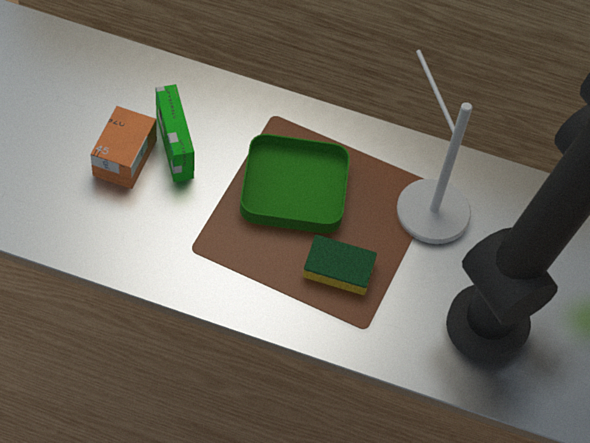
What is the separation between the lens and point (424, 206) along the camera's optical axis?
228.1 centimetres

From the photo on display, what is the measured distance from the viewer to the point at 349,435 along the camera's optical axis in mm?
2735

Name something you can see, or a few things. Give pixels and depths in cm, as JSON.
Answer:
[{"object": "sponge", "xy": [339, 264], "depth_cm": 218.2}, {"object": "box", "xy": [124, 147], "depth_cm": 223.5}]

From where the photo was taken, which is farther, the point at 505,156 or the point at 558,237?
the point at 505,156

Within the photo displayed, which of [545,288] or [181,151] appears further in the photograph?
[181,151]

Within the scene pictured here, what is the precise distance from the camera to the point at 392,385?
83.00 inches

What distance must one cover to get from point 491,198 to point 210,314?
0.573 m

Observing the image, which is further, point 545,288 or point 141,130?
point 141,130

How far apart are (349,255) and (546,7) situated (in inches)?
25.01

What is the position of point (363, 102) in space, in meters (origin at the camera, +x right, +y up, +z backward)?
(0.154, 0.265, -2.807)

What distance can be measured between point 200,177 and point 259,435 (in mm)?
695

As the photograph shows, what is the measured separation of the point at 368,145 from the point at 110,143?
48.4 cm

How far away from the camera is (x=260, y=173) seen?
2304 mm

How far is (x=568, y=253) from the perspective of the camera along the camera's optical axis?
2271 mm

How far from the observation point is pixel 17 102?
2354 mm

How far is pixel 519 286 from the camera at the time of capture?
1960mm

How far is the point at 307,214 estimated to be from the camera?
2265 mm

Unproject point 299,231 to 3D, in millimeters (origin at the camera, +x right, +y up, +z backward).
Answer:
(9, -18, -2249)
